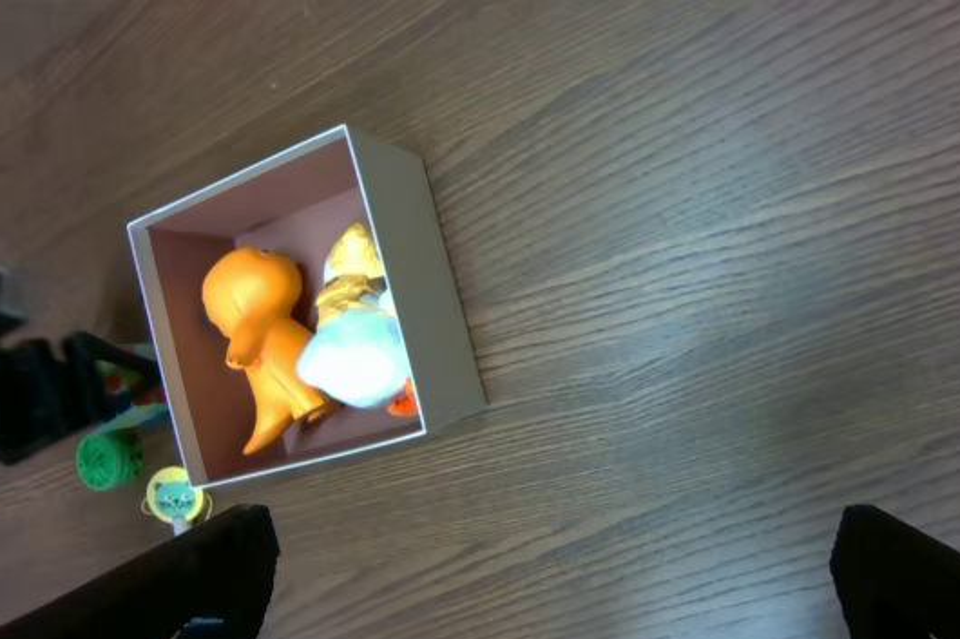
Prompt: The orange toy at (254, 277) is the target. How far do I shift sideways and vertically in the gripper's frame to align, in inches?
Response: It's 8.3 in left and 2.9 in down.

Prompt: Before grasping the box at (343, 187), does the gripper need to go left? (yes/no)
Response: Yes

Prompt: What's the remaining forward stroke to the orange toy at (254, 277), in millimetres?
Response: Close to 323 mm.

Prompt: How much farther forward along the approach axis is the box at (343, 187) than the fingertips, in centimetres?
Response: Looks like 37.8 cm.

